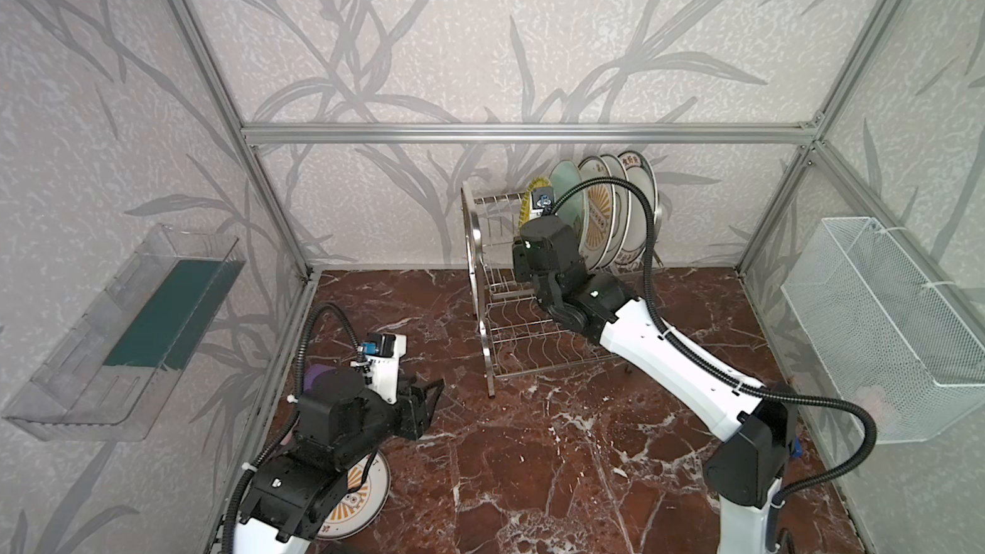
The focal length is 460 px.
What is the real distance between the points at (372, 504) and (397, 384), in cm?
36.6
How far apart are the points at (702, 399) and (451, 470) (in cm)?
54.7
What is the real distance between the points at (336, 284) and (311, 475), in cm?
80.3
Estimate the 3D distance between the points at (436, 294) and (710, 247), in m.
0.746
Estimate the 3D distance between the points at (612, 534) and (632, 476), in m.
0.117
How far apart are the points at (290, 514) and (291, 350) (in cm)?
70.7
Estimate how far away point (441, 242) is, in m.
1.220
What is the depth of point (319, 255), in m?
1.251
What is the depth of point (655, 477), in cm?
88.4
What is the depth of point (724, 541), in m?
0.629
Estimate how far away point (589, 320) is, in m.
0.571
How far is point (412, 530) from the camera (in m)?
0.825
